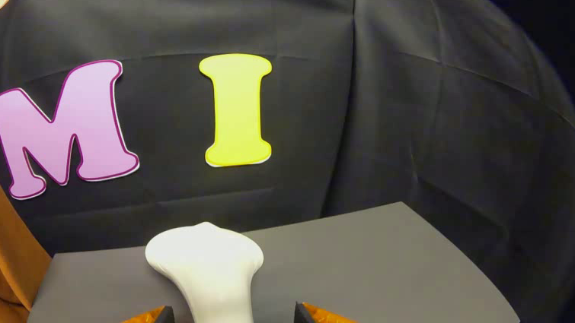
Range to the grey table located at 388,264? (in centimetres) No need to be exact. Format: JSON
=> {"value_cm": 24}
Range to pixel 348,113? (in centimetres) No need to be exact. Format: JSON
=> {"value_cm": 81}
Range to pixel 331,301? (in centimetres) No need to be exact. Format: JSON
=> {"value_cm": 18}
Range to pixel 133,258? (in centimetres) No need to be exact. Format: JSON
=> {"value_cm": 21}
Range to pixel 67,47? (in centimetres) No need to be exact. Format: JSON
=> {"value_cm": 33}
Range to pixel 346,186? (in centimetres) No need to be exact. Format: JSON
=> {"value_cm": 88}
